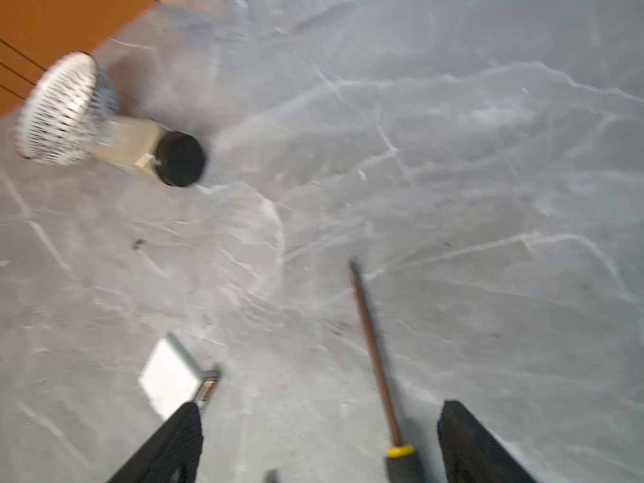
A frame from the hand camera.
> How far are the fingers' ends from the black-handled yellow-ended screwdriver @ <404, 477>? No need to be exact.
9 cm.
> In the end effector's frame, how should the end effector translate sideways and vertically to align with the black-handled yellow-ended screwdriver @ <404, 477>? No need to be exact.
Right by 4 cm, down by 8 cm.
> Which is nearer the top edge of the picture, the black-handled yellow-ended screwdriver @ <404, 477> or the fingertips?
The fingertips.
